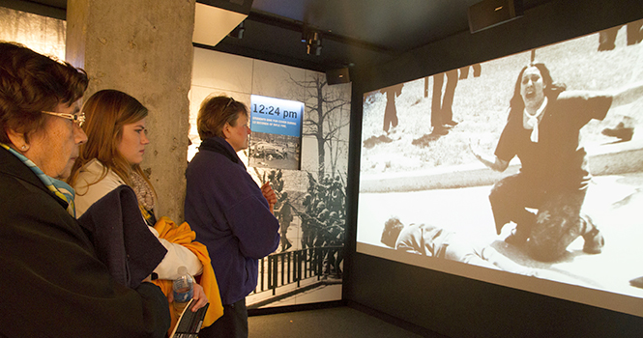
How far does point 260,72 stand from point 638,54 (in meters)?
3.74

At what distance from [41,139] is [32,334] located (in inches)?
14.3

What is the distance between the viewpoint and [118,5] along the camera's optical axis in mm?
1504

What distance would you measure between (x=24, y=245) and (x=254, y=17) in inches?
150

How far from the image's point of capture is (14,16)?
3.71 m

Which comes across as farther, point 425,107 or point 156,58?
point 425,107

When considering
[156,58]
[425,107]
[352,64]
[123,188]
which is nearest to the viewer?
[123,188]

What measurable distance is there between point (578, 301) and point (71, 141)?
3.43 metres

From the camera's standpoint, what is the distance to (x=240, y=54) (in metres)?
4.88

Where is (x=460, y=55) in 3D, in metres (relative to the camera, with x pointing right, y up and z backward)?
(1.45, 1.18, -4.12)

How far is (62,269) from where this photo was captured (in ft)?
2.17

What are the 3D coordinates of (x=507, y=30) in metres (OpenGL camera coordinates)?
(1.74, 1.30, -3.70)

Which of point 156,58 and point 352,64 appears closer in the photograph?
point 156,58

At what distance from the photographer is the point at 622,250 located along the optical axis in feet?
8.95

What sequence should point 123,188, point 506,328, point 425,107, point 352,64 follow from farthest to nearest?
point 352,64, point 425,107, point 506,328, point 123,188

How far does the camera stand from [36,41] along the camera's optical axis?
3.80m

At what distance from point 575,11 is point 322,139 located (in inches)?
122

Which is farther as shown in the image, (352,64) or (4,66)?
(352,64)

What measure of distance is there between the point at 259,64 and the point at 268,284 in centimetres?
275

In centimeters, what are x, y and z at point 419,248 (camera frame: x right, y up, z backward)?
(107, -87, -432)

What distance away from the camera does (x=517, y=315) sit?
3.39 meters

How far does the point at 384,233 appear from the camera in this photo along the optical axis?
15.8ft

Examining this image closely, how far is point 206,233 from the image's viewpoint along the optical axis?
1691 millimetres
